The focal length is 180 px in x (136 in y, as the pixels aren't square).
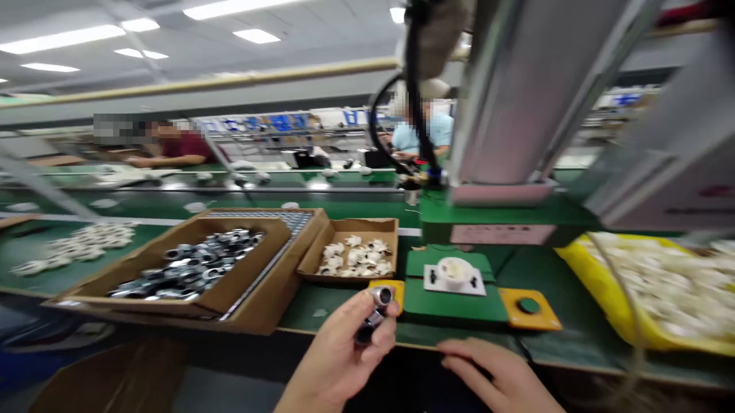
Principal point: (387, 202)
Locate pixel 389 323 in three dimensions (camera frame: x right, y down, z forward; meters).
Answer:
(0.002, 0.166, 0.188)

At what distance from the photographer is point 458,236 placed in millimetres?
150

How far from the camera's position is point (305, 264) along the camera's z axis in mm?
401

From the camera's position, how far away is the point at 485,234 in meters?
0.145

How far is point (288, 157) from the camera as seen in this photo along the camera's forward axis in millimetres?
1246

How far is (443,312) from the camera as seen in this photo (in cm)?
29.7

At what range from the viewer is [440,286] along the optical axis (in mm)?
322

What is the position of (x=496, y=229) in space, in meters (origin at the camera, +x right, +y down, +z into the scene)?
(0.083, 0.026, 0.138)

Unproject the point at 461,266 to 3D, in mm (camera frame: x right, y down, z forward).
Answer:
(126, 145, 313)

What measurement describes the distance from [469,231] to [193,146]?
256.1 centimetres

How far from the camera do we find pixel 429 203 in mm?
162

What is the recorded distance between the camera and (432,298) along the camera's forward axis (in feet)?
1.048

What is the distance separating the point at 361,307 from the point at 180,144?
8.779ft

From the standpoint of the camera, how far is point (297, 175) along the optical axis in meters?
1.283
